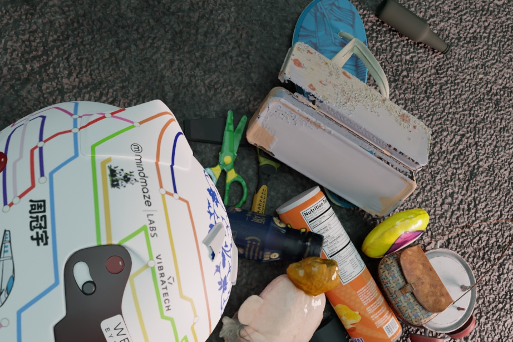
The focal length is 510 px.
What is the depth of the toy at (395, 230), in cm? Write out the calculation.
Opposite edges: (363, 252), (427, 213)
Real span across the view ≈ 9.7 cm
Span in pixels = √((427 - 363)² + (252 - 213)²) = 75 px
Distance = focal length × real span / span in pixels = 510 × 9.7 / 75 = 66.0 cm
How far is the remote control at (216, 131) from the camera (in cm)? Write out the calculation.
Opposite edges: (182, 127), (245, 132)
Real span across the view ≈ 8.0 cm
Span in pixels = √((245 - 182)² + (132 - 127)²) = 63 px
Distance = focal length × real span / span in pixels = 510 × 8.0 / 63 = 64.8 cm
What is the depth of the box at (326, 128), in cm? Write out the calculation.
Opposite edges: (278, 72), (428, 160)
Real span across the view ≈ 21.6 cm
Span in pixels = √((428 - 278)² + (160 - 72)²) = 174 px
Distance = focal length × real span / span in pixels = 510 × 21.6 / 174 = 63.3 cm
